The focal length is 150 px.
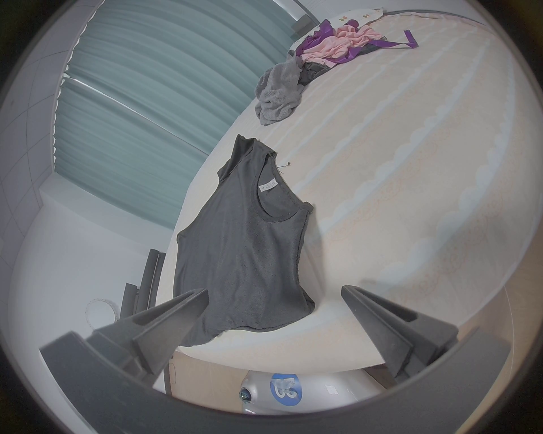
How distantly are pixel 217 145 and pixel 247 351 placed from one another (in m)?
1.334

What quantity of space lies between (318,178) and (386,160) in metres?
0.082

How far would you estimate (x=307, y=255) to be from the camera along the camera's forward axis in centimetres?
14.8

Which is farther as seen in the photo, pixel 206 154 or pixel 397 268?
pixel 206 154

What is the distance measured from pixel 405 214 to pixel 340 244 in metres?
0.063

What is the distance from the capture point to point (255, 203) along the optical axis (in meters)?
0.256

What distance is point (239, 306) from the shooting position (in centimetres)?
18.5

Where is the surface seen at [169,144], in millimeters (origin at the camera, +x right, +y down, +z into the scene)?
(-1154, -824, 1341)

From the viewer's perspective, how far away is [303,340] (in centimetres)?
11.2

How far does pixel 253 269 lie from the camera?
19.5 cm

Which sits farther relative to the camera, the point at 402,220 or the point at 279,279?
the point at 279,279

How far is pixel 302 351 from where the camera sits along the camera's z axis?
10.8cm

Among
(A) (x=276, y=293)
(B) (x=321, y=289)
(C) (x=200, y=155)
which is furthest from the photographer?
(C) (x=200, y=155)

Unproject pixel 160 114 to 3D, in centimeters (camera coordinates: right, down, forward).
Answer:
(-114.3, -106.6, 108.4)

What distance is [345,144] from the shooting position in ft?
0.540

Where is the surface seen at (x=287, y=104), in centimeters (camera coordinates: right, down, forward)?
(4.0, -27.5, 30.1)

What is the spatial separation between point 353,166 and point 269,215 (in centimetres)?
13.0

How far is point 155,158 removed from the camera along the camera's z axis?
4.623 feet

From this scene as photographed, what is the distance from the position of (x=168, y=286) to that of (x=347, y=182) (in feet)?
2.457

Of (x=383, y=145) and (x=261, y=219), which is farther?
(x=261, y=219)

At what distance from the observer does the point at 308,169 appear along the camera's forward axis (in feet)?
0.646

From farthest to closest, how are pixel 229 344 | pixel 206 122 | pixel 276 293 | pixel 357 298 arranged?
1. pixel 206 122
2. pixel 229 344
3. pixel 276 293
4. pixel 357 298

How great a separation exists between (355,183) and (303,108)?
0.263 meters
